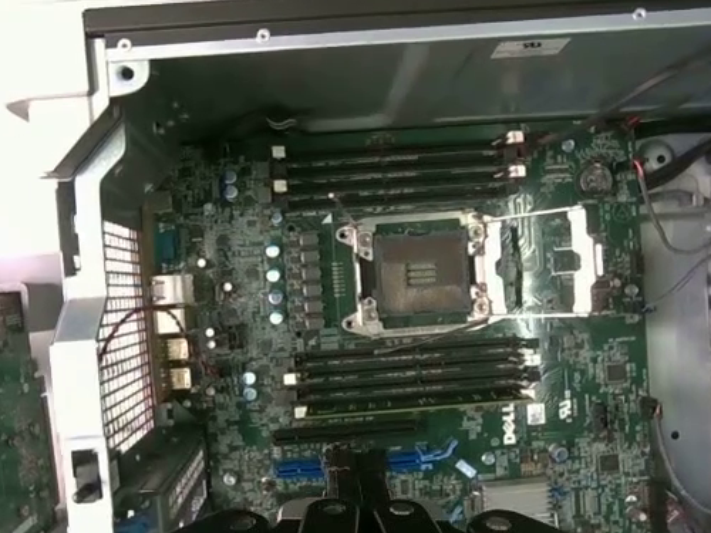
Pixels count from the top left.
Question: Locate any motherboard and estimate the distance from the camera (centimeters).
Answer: <553, 424>, 36 centimeters

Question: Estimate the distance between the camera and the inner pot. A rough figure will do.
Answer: I can't spot any inner pot.

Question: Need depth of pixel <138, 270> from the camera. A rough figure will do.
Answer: Maybe 30 centimeters.

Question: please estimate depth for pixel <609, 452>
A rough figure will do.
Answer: Depth: 36 centimeters.

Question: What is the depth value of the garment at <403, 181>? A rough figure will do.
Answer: I'd need a view that shows the garment, and this one doesn't.

